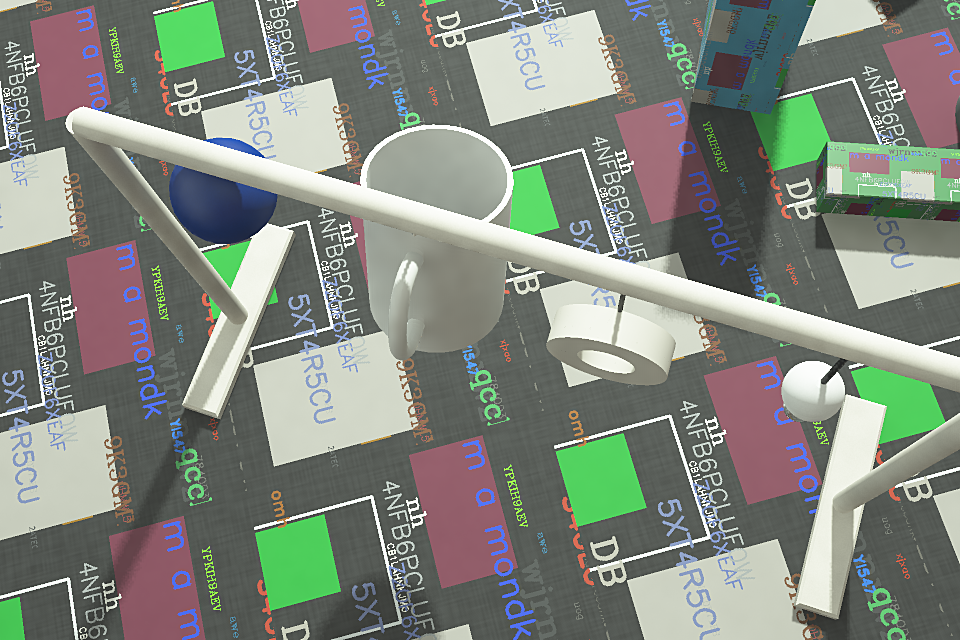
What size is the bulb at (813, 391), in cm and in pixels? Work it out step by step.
Real span ≈ 3.1 cm
Endpoints: (782, 391), (844, 391)
Span in the image = 844 - 782 = 62 px
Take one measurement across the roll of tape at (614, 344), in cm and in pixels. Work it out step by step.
Real span ≈ 6.5 cm
Endpoints: (551, 328), (671, 360)
Span in the image = √((671 - 551)² + (360 - 328)²) = 124 px
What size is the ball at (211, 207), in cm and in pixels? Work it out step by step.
Real span ≈ 5.1 cm
Endpoints: (170, 196), (266, 224)
Span in the image = √((266 - 170)² + (224 - 196)²) = 100 px
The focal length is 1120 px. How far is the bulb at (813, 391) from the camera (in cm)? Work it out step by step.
Depth = focal length × real span / span in the image = 1120 × 3.1 / 62 = 56.0 cm
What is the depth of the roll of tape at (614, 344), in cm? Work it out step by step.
Depth = focal length × real span / span in the image = 1120 × 6.5 / 124 = 58.7 cm
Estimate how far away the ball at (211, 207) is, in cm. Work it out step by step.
Depth = focal length × real span / span in the image = 1120 × 5.1 / 100 = 57.1 cm
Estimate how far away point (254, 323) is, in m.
0.870
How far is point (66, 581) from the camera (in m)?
0.826
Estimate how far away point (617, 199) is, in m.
0.899
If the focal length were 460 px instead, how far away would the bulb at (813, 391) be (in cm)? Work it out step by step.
Depth = focal length × real span / span in the image = 460 × 3.1 / 62 = 23.0 cm
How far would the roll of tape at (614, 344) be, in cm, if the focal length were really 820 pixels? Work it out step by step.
Depth = focal length × real span / span in the image = 820 × 6.5 / 124 = 43.0 cm
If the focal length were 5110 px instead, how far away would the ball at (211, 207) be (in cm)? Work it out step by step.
Depth = focal length × real span / span in the image = 5110 × 5.1 / 100 = 260.6 cm
